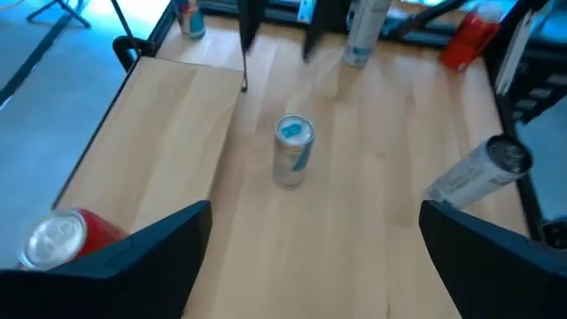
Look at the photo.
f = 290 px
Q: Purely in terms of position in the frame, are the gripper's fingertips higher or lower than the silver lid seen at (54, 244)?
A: higher
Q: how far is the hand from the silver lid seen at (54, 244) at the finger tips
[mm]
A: 254
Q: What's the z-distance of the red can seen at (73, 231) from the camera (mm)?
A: 252
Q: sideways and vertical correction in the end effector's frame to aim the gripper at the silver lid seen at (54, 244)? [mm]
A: 210 to the left, then 94 down
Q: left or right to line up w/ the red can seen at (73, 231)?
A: left
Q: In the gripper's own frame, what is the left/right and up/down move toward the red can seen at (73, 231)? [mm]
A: 199 to the left, then 88 down
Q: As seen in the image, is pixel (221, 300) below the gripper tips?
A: yes
